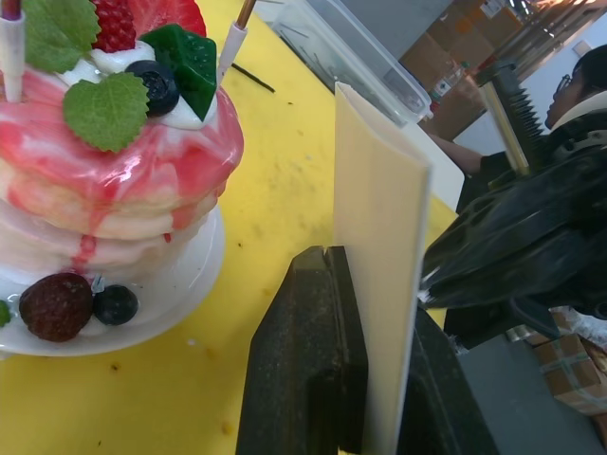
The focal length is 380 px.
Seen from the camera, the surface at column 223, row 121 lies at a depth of 11.7 centimeters.
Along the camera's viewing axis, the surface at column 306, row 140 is 29.2 centimeters out.
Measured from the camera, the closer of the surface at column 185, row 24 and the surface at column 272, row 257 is the surface at column 185, row 24.
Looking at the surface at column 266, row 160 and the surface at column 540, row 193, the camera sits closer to the surface at column 540, row 193.
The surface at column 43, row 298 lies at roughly 9.8 centimeters from the camera.
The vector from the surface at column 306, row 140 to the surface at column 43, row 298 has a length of 22.4 centimeters.
